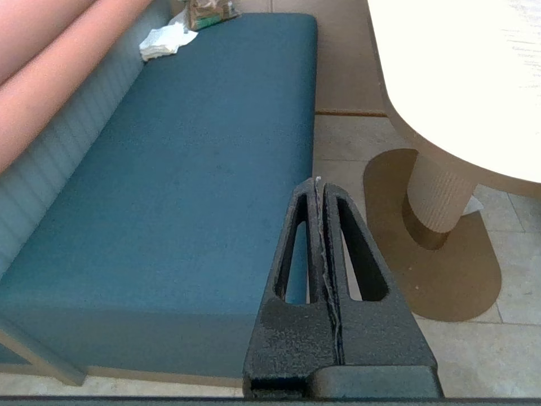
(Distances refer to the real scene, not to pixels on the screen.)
How distant is point (116, 292) from point (312, 65)?
=> about 86.6 cm
Need depth of point (291, 29) from the camera.
=> about 126.3 cm
Along the viewing direction, how far away is point (312, 65)?
=> about 113.4 cm
Distance of point (513, 232) from the lens?
=> about 119.3 cm
How far is point (291, 29) away from point (448, 122)?
=> about 101.0 cm
Is point (176, 135) at less than 58 cm from the camera? (Y/N)
=> N
how far away is point (116, 292) from the camera in this shot
=> about 61.0 cm
Now determine: point (448, 122) or point (148, 308), which is farther from the camera?
=> point (148, 308)
